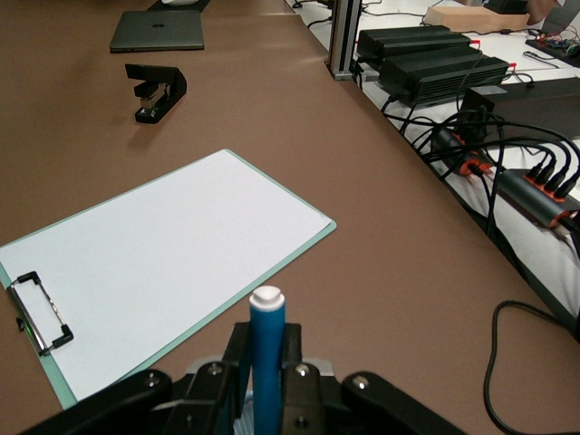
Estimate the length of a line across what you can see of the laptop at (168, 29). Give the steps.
Physical size ~ 21.0 cm
Endpoints: (115, 32), (201, 28)
Size in the image = sqrt((201 - 115)**2 + (32 - 28)**2) = 86 px
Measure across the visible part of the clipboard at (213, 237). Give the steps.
Physical size ~ 28.0 cm
Endpoints: (62, 313), (297, 196)
Size in the image = sqrt((297 - 62)**2 + (313 - 196)**2) = 263 px
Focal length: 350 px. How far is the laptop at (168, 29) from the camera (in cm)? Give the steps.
Distance = focal length * physical size / size in the image = 350 * 21.0 / 86 = 85.5 cm
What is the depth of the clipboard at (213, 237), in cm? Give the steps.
Distance = focal length * physical size / size in the image = 350 * 28.0 / 263 = 37.3 cm
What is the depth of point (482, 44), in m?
1.001
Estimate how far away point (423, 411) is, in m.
0.097
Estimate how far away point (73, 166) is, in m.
0.480
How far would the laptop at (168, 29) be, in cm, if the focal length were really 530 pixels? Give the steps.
Distance = focal length * physical size / size in the image = 530 * 21.0 / 86 = 129.4 cm
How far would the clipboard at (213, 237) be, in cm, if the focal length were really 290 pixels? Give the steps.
Distance = focal length * physical size / size in the image = 290 * 28.0 / 263 = 30.9 cm
